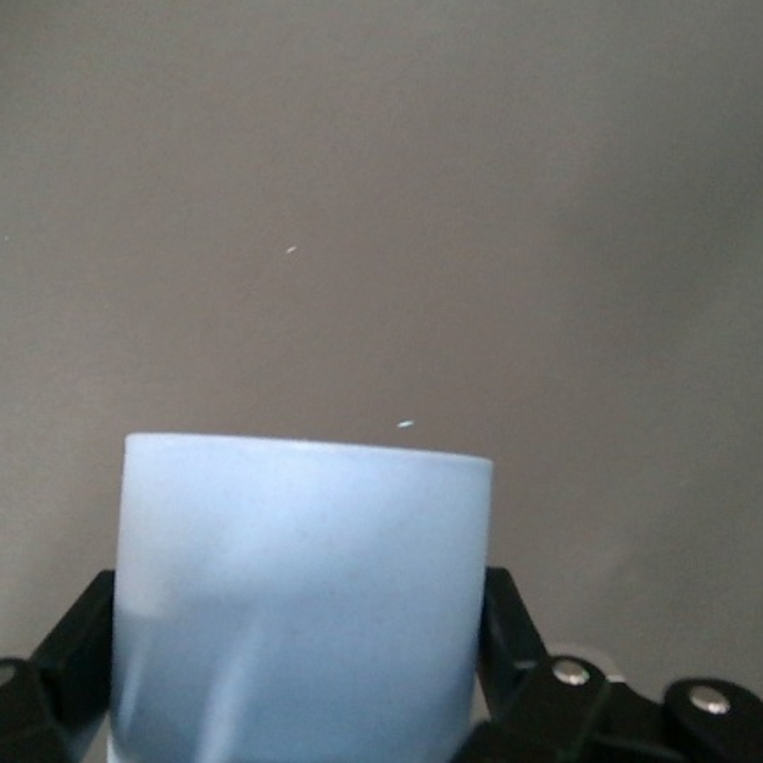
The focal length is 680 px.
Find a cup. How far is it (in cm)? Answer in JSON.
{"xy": [300, 577], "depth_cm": 10.5}
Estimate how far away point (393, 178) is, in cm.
48.6
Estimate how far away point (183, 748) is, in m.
0.108
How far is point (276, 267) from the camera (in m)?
0.497
